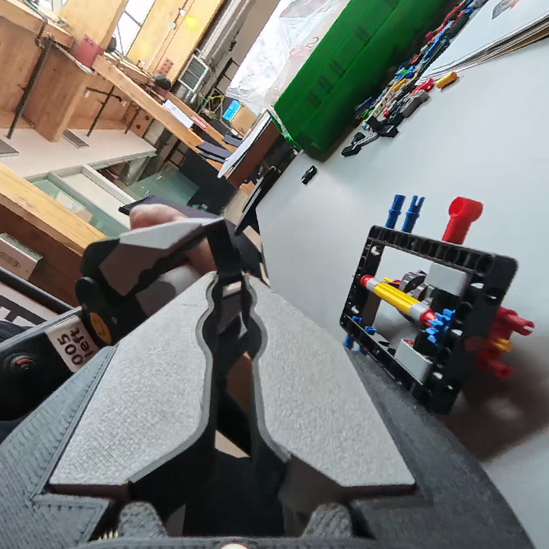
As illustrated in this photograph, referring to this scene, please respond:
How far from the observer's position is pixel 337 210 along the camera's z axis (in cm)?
39.3

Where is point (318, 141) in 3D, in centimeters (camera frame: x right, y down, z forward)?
(5.8, -19.1, 58.6)

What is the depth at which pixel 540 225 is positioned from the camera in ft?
0.567

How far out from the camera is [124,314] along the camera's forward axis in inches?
9.18

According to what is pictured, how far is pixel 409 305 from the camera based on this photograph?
155 mm

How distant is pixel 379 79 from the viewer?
56.6cm

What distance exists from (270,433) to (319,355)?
0.029m

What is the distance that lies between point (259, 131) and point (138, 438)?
81.7 centimetres

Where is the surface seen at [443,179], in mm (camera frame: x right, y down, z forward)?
(107, -59, 265)

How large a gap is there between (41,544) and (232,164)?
0.875 meters

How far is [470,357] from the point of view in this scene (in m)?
0.124

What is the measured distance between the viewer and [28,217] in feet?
2.808

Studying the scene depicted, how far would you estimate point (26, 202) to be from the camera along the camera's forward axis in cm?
88.5

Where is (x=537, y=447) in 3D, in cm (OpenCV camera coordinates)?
(7.7, 5.2, 11.5)

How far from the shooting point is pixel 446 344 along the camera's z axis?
13.0cm
